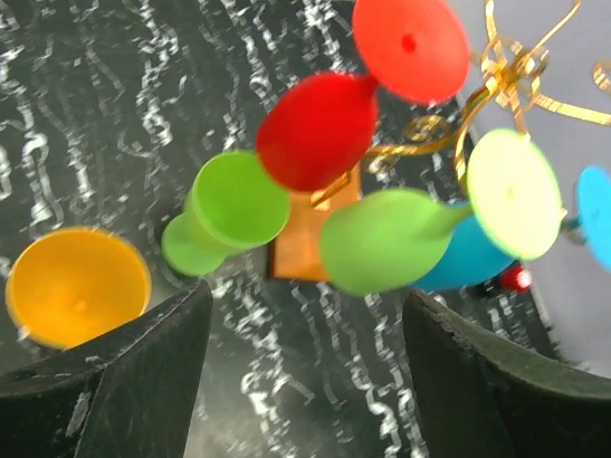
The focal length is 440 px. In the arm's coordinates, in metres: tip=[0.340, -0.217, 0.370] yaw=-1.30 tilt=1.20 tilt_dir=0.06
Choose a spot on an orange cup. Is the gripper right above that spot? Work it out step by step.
Orange cup: at (78, 284)
Where the gripper would land: (147, 340)
Gap right in the picture ≈ -0.071 m
Gap up in the picture ≈ 0.039 m
Picture right, in the arm's axes = (cos(yaw), sin(yaw)) = (cos(-1.30), sin(-1.30)) = (0.267, -0.964)
Picture up, in the arm's axes = (-sin(yaw), cos(yaw)) = (0.964, 0.267)
Move = gap right × picture right + gap up × picture up = -0.071 × (0.267, -0.964) + 0.039 × (0.964, 0.267) = (0.019, 0.079) m
Goal = tip + move = (0.340, -0.217) + (0.019, 0.079) = (0.359, -0.138) m
Distance to move = √(0.019² + 0.079²) = 0.081 m
Lined up (within 0.02 m)? 0.081 ≥ 0.02, so no
